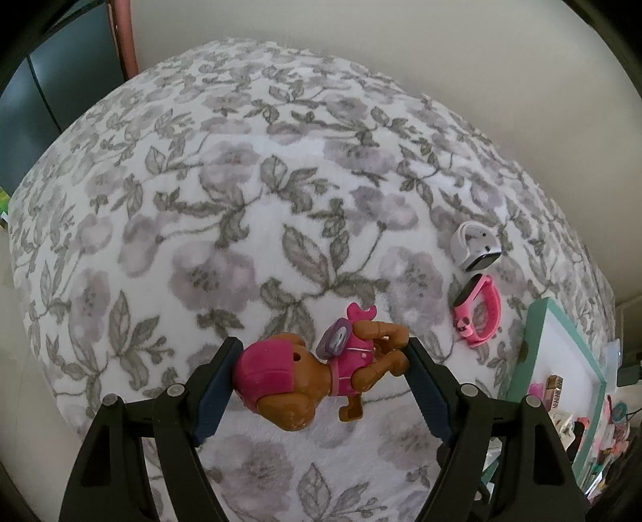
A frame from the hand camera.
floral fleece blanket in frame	Yes.
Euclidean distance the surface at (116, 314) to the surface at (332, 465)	0.203 m.
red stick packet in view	No.
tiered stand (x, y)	Not in the image.
